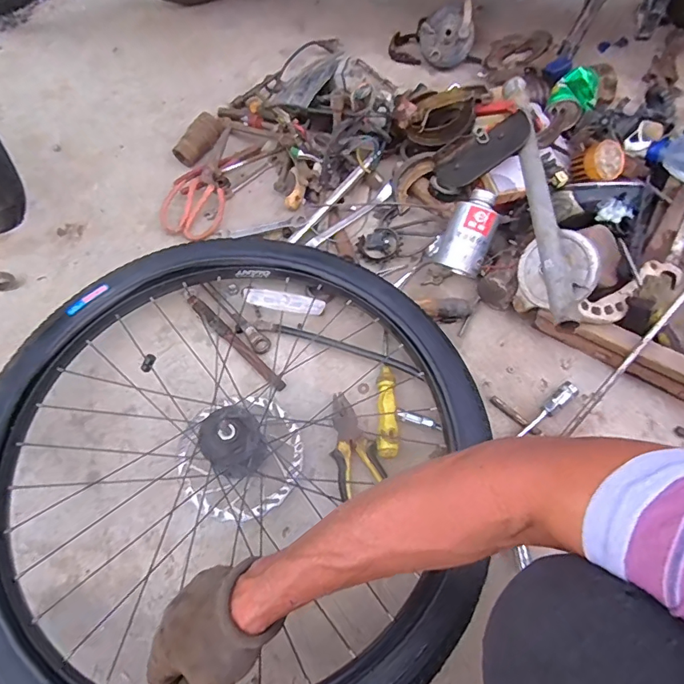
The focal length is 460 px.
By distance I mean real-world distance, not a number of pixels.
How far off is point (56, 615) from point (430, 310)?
0.597m

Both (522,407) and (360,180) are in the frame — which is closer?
(522,407)

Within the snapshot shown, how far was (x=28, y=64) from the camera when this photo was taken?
874mm

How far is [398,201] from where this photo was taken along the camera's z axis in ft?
2.326

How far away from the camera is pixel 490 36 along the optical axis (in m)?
0.930

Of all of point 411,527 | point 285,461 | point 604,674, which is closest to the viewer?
point 604,674

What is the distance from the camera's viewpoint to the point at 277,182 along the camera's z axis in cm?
73.3

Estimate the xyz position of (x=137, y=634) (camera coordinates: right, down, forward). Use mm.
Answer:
(-238, 341, 532)

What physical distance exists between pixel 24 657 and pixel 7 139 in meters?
0.814

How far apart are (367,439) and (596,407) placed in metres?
0.304

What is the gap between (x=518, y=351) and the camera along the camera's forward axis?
2.072 ft

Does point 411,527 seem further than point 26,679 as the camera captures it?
No

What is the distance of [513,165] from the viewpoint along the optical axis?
2.186 ft

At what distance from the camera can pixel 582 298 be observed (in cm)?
55.5

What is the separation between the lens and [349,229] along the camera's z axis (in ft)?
2.383

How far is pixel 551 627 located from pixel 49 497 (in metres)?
0.614

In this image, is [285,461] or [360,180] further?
[360,180]

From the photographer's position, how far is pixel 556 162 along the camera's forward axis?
0.666m

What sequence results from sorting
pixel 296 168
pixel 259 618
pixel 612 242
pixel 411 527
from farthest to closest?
pixel 296 168 > pixel 612 242 > pixel 259 618 > pixel 411 527

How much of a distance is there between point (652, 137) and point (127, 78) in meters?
0.923

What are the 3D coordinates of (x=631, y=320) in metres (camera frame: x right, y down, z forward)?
(0.364, -0.028, 0.573)

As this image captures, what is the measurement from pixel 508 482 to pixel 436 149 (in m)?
0.582

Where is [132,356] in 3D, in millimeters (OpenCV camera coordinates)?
(-286, 20, 622)
